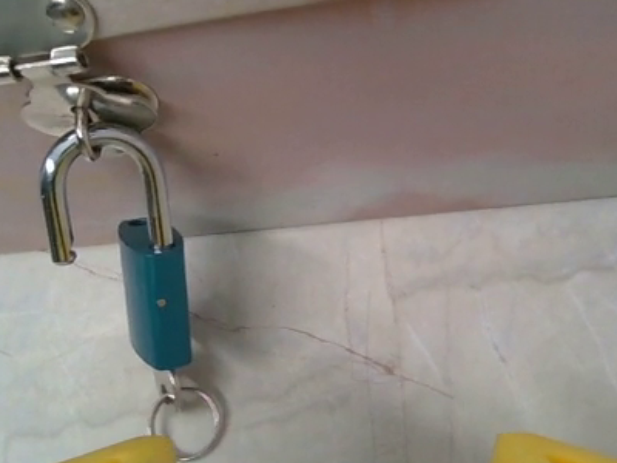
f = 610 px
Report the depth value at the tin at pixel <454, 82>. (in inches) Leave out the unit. 4.0
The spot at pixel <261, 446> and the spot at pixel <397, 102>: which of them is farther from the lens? spot at pixel <261, 446>
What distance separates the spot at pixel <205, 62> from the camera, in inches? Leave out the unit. 3.9
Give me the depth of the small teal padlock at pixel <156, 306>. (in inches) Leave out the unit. 4.5
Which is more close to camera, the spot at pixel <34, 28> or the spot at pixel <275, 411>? spot at pixel <34, 28>
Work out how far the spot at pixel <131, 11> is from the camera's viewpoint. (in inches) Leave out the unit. 3.4
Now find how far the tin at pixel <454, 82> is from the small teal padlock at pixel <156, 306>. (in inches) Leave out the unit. 2.6
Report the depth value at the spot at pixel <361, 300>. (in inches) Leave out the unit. 5.4
